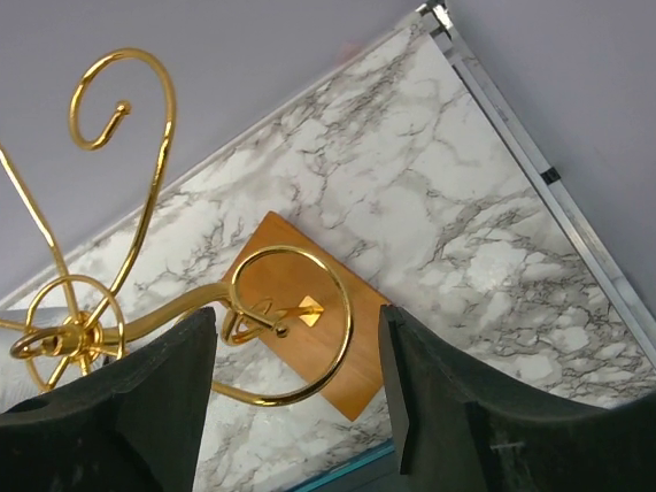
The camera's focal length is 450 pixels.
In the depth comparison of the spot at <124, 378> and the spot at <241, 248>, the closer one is the spot at <124, 378>.
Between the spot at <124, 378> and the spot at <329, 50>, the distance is 48.3 centimeters.
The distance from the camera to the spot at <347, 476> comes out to 42.3 centimeters.
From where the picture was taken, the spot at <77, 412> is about 6.7 centimeters away.
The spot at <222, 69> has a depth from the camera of 45.4 centimeters.
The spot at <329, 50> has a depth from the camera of 50.2 centimeters.
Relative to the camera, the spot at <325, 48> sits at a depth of 49.9 centimeters.
